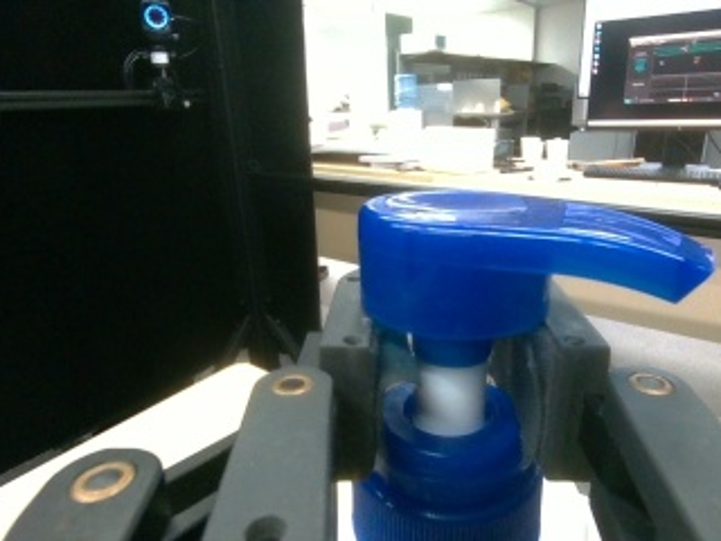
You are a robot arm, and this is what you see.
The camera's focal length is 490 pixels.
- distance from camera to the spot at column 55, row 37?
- 120.9 cm or so.
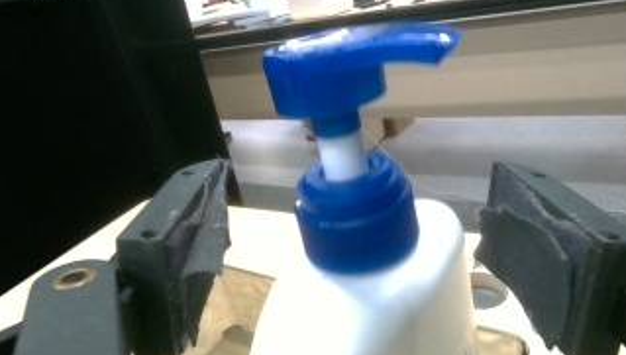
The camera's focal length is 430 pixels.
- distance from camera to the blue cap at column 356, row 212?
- 11.5 cm or so.
